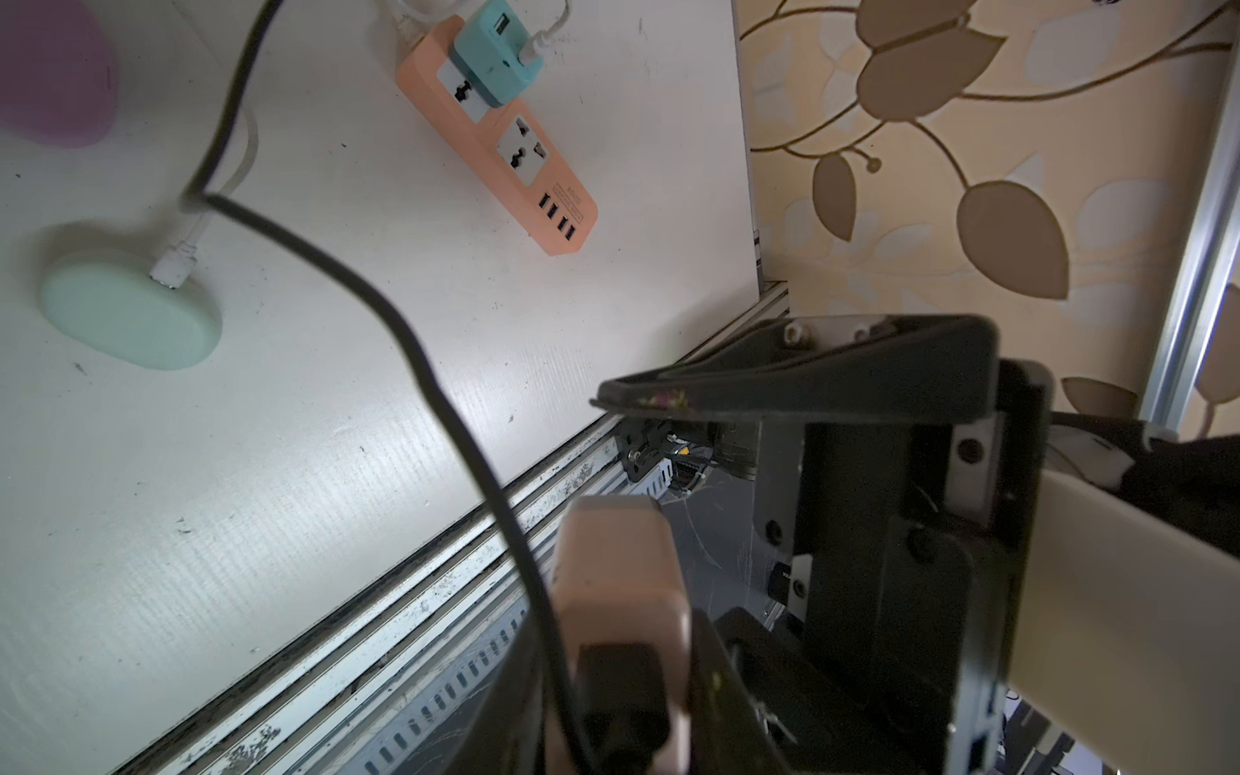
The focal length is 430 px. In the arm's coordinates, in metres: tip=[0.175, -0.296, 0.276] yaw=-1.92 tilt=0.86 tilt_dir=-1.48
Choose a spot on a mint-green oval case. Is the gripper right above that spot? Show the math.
Mint-green oval case: pixel (128, 312)
Going straight down, the gripper lands at: (317, 430)
Error right in the picture ≈ -0.071 m
Error up in the picture ≈ 0.068 m
Picture right, in the arm's axes = (cos(yaw), sin(yaw)) = (cos(-1.92), sin(-1.92)) = (-0.342, -0.940)
Picture up, in the arm's axes = (-sin(yaw), cos(yaw)) = (0.940, -0.342)
Move = error right × picture right + error up × picture up = -0.071 × (-0.342, -0.940) + 0.068 × (0.940, -0.342) = (0.088, 0.043) m
Goal = tip + move = (0.175, -0.296) + (0.088, 0.043) = (0.263, -0.253) m
Length of the move = √(0.088² + 0.043²) = 0.098 m
Lined up (within 0.02 m)? 0.098 ≥ 0.02, so no
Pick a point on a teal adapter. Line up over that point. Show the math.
Teal adapter: pixel (493, 53)
Going straight down, the gripper lands at: (317, 430)
Error right in the picture ≈ 0.086 m
Error up in the picture ≈ 0.207 m
Picture right, in the arm's axes = (cos(yaw), sin(yaw)) = (cos(-1.92), sin(-1.92)) = (-0.342, -0.940)
Picture up, in the arm's axes = (-sin(yaw), cos(yaw)) = (0.940, -0.342)
Move = error right × picture right + error up × picture up = 0.086 × (-0.342, -0.940) + 0.207 × (0.940, -0.342) = (0.165, -0.152) m
Goal = tip + move = (0.175, -0.296) + (0.165, -0.152) = (0.340, -0.448) m
Length of the move = √(0.165² + (-0.152)²) = 0.224 m
Already lined up (within 0.02 m)? 0.224 ≥ 0.02, so no
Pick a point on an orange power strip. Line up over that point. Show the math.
Orange power strip: pixel (511, 154)
Going straight down, the gripper lands at: (317, 430)
Error right in the picture ≈ 0.121 m
Error up in the picture ≈ 0.173 m
Picture right, in the arm's axes = (cos(yaw), sin(yaw)) = (cos(-1.92), sin(-1.92)) = (-0.342, -0.940)
Picture up, in the arm's axes = (-sin(yaw), cos(yaw)) = (0.940, -0.342)
Move = error right × picture right + error up × picture up = 0.121 × (-0.342, -0.940) + 0.173 × (0.940, -0.342) = (0.121, -0.173) m
Goal = tip + move = (0.175, -0.296) + (0.121, -0.173) = (0.296, -0.469) m
Length of the move = √(0.121² + (-0.173)²) = 0.211 m
Already lined up (within 0.02 m)? 0.211 ≥ 0.02, so no
